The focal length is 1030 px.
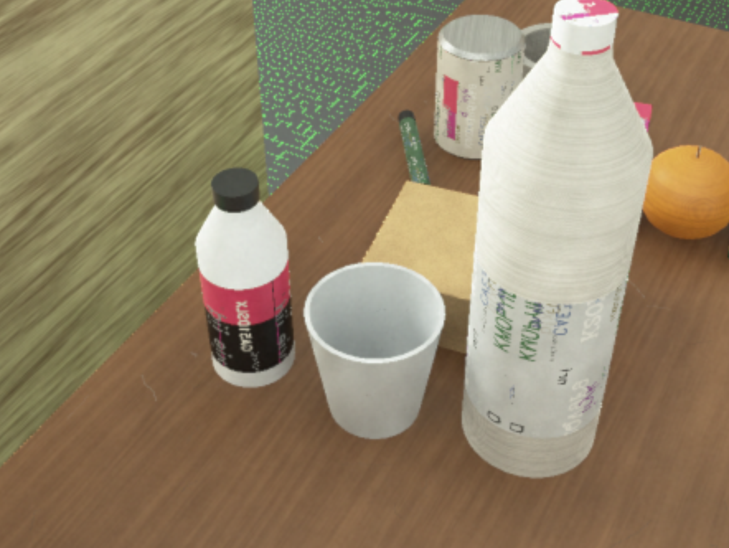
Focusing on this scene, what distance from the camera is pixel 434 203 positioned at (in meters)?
0.793

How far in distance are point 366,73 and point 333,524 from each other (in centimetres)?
162.9

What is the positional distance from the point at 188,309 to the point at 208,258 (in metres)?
0.138

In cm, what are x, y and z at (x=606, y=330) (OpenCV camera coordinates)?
(13.8, 3.2, 60.2)

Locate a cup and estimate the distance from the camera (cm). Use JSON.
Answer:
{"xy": [375, 329], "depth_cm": 72.2}

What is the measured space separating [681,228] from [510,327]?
27.9 cm

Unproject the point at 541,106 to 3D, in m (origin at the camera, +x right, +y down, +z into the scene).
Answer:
(0.088, -0.084, 0.515)

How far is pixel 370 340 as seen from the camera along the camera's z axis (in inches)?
28.65

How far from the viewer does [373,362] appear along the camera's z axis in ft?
2.066

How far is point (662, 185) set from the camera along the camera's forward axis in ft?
2.650

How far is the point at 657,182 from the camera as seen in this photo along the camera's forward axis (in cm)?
81.2

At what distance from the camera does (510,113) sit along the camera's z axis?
533mm

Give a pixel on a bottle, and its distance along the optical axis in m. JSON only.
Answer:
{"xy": [553, 250], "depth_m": 0.546}

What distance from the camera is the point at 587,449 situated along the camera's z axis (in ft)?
2.250

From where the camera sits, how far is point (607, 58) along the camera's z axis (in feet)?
1.652
